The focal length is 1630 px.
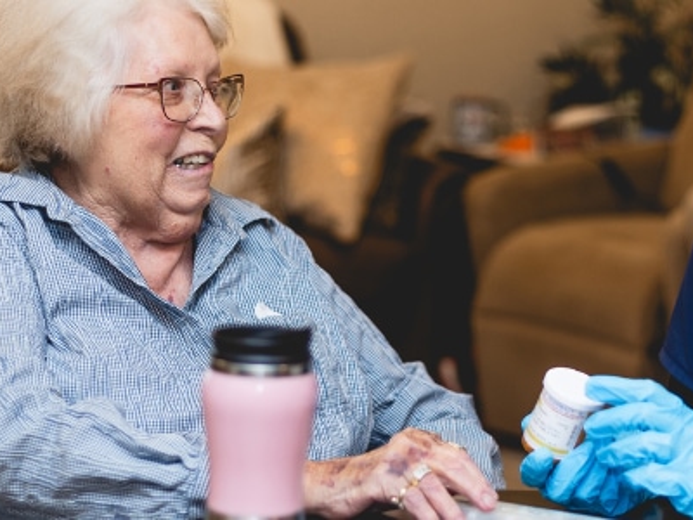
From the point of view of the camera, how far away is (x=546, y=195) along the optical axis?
4.05 m

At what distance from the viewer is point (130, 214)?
167cm

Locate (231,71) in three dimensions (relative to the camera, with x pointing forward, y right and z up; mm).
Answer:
(3961, -275, 451)

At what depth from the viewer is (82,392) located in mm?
1516

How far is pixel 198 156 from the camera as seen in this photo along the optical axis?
5.47ft

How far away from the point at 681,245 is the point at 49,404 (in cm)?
202

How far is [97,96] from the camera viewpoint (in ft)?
5.32

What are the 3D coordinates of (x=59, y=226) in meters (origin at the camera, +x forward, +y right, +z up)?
(1.61, -0.28, 0.03)

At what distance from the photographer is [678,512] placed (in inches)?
52.8

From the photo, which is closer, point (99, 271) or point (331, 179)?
point (99, 271)

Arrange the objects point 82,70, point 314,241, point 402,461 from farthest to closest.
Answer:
point 314,241 > point 82,70 > point 402,461

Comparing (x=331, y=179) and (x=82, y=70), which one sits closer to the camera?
(x=82, y=70)

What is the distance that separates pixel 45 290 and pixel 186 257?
213 mm

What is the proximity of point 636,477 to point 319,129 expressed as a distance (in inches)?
103

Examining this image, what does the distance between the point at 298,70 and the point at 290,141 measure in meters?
0.24

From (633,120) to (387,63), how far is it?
3.44 feet

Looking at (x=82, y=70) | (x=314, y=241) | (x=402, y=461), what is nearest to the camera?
(x=402, y=461)

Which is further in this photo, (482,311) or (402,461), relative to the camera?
(482,311)

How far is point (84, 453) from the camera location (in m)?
1.39

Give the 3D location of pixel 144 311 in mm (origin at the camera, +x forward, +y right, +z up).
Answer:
(1598, -194, -49)

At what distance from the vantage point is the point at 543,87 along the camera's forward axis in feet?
17.7

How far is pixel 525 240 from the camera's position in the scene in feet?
12.6

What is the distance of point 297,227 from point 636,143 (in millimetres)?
1086
